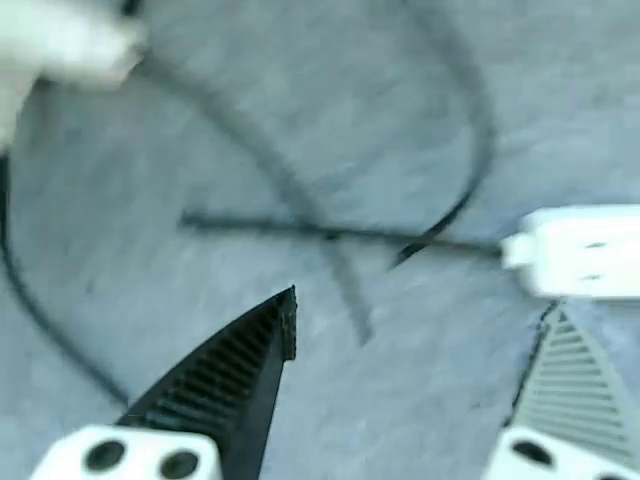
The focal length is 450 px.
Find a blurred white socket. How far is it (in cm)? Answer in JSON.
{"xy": [581, 252], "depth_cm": 15.3}
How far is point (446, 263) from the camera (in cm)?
17.7
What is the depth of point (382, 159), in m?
0.167
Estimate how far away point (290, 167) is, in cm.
17.1
